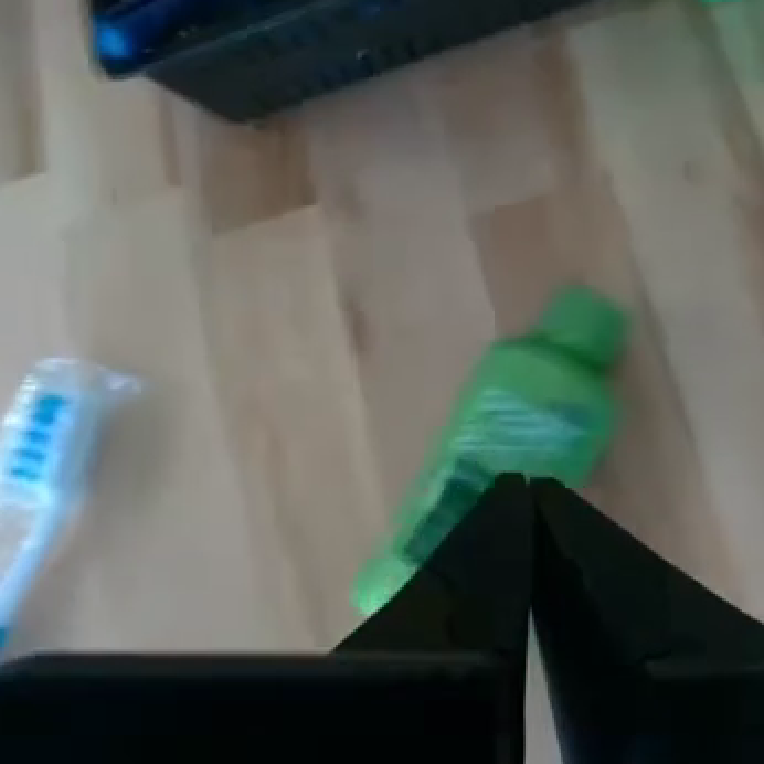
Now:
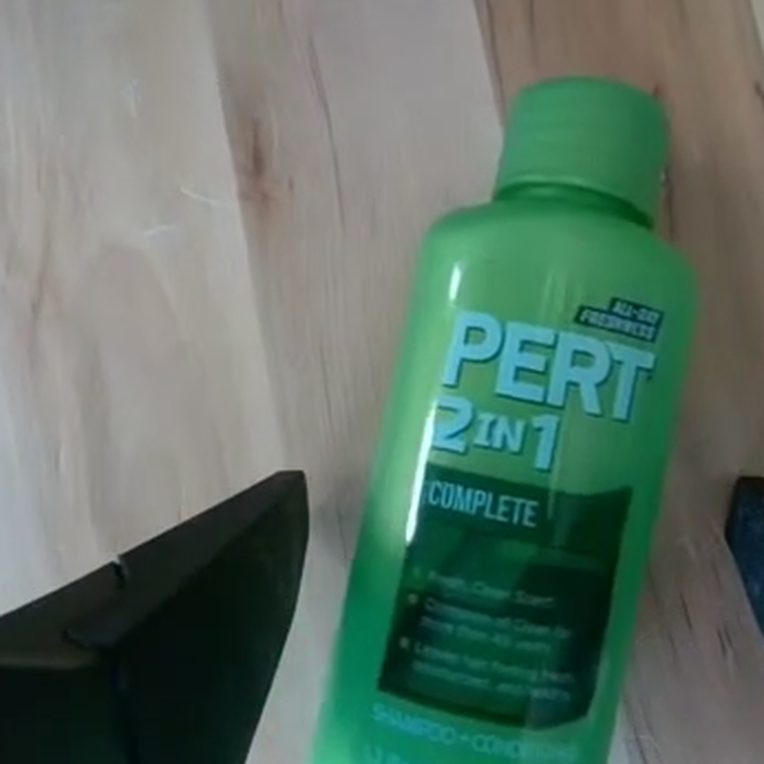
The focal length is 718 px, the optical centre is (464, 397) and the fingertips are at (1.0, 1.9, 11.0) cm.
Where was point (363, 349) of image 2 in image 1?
[422, 430]
